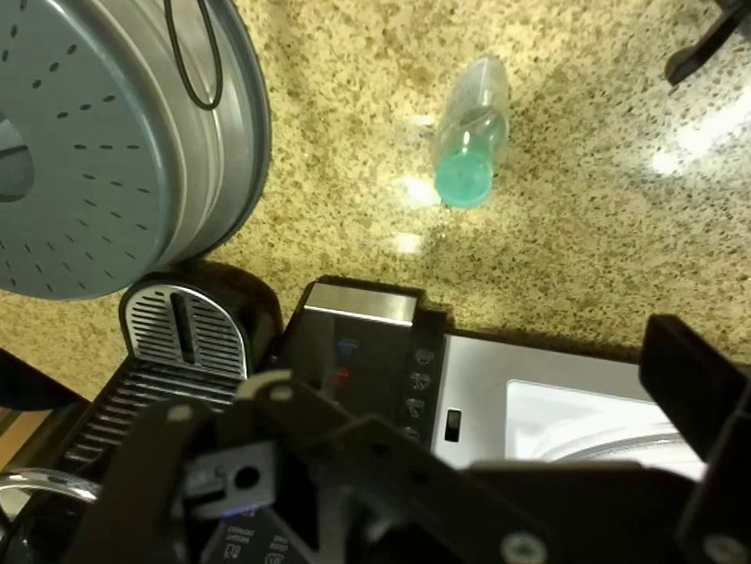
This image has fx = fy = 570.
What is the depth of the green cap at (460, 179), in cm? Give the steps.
Actual size ≈ 2.2 cm
Endpoints: (435, 179), (492, 179)
Size in pixels = 492 - 435 = 57 px
Depth = focal length · actual size / size in pixels = 570 · 2.2 / 57 = 22.0 cm
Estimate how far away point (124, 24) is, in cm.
26.6
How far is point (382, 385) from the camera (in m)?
0.322
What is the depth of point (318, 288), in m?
0.385
